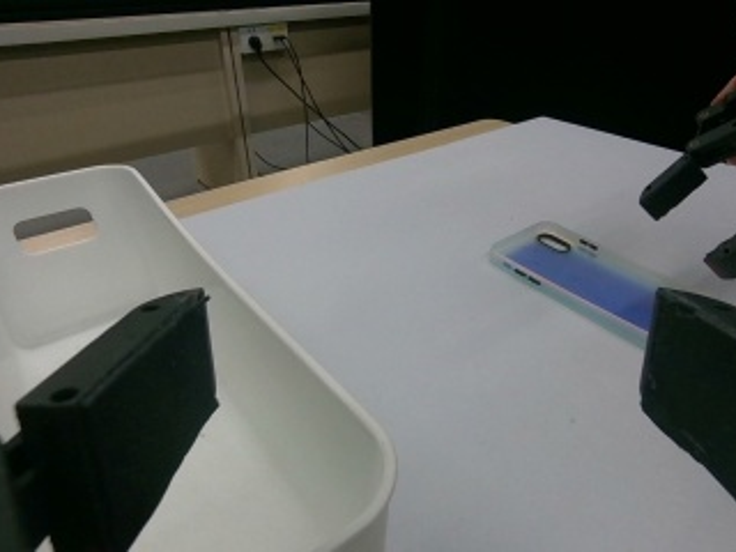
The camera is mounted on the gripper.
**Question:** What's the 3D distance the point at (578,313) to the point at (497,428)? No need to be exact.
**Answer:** The distance is about 5 inches.

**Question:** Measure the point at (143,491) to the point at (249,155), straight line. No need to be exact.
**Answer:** That's roughly 70 inches.

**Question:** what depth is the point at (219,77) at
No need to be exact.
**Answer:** 62 inches.

